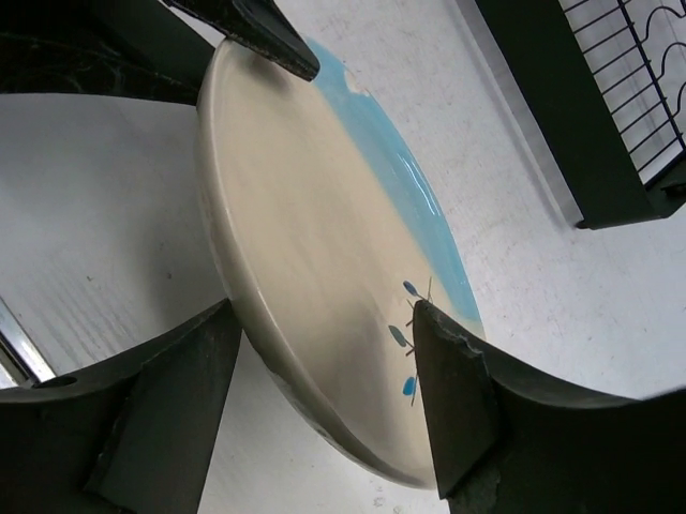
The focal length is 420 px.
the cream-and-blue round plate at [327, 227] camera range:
14.7 centimetres
